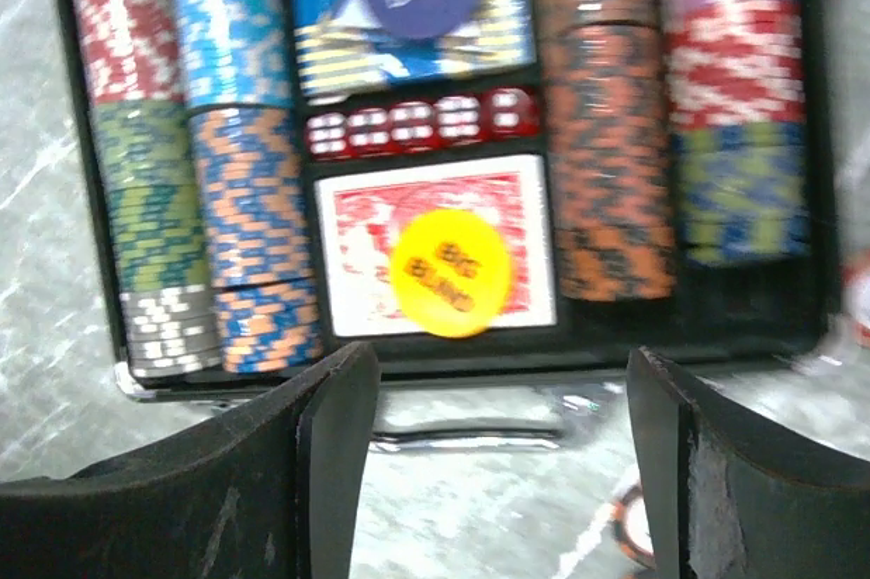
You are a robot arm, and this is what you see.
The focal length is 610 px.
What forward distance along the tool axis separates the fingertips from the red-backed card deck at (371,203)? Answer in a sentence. For the fingertips to be even with the red-backed card deck at (371,203), the arm must advance 0.100 meters.
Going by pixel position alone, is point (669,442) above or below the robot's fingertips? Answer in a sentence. Point (669,442) appears below the robot's fingertips in the image.
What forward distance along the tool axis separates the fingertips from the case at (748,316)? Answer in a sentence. For the fingertips to be even with the case at (748,316), the arm must advance 0.055 meters.
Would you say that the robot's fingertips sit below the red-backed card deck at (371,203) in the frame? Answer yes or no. Yes.
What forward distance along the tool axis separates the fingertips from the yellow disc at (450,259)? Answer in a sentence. For the fingertips to be even with the yellow disc at (450,259), the arm must advance 0.074 meters.
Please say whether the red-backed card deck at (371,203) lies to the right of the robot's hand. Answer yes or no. no
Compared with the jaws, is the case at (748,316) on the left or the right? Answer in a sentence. Relative to the gripper, the case at (748,316) is on the right.
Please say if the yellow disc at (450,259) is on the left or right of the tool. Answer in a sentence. In this image, the yellow disc at (450,259) sits on the gripper's left.
